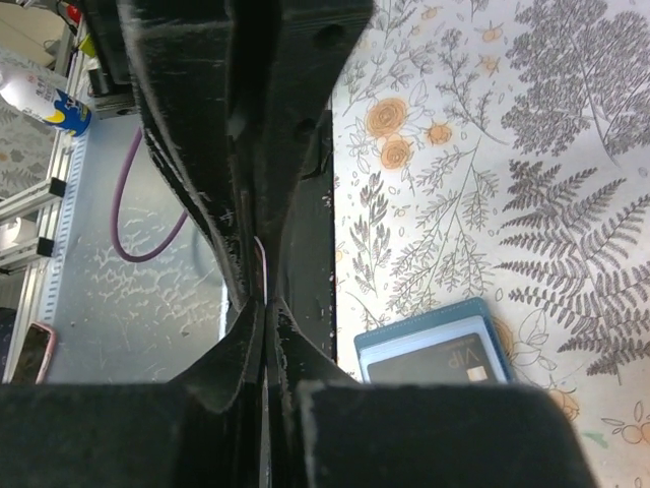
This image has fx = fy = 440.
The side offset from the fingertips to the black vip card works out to 128 millimeters right.
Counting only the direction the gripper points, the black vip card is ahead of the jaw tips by 53 millimeters.
